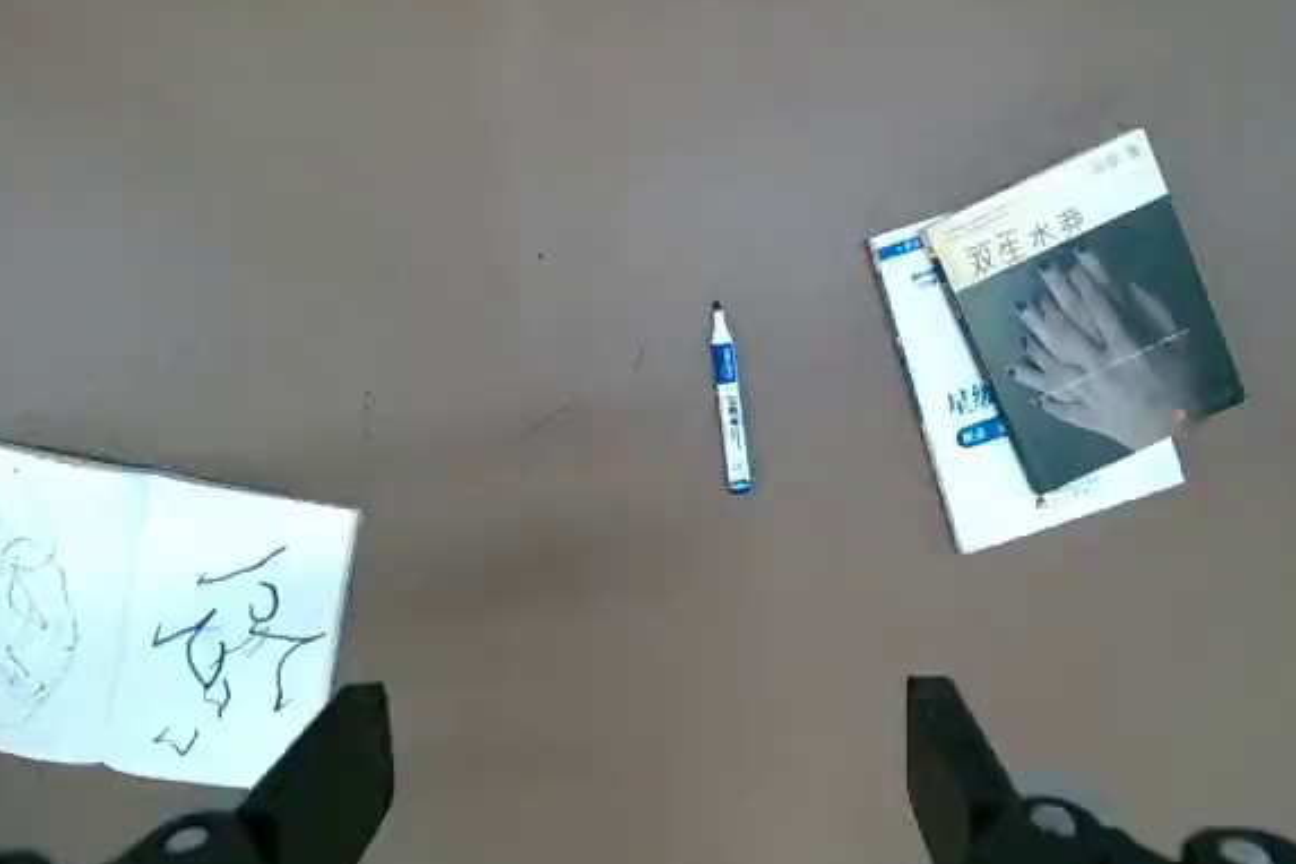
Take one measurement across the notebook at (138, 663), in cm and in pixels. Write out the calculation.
Physical span ≈ 21.2 cm
Endpoints: (121, 770), (169, 477)
Span in pixels = √((169 − 121)² + (770 − 477)²) = 297 px
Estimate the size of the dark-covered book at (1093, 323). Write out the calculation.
Physical span ≈ 20.7 cm
Endpoints: (1033, 180), (1145, 447)
Span in pixels = √((1145 − 1033)² + (447 − 180)²) = 290 px
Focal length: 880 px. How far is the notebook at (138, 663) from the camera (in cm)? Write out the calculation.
Depth = focal length × physical span / span in pixels = 880 × 21.2 / 297 = 62.8 cm
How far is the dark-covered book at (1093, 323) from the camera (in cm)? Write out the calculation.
Depth = focal length × physical span / span in pixels = 880 × 20.7 / 290 = 62.8 cm
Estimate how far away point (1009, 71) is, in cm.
62.2
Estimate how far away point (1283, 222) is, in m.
0.64
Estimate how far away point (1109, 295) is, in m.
0.61
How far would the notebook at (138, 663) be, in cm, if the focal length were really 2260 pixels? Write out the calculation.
Depth = focal length × physical span / span in pixels = 2260 × 21.2 / 297 = 161.3 cm
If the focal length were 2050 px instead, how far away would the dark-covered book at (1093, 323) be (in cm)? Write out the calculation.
Depth = focal length × physical span / span in pixels = 2050 × 20.7 / 290 = 146.3 cm
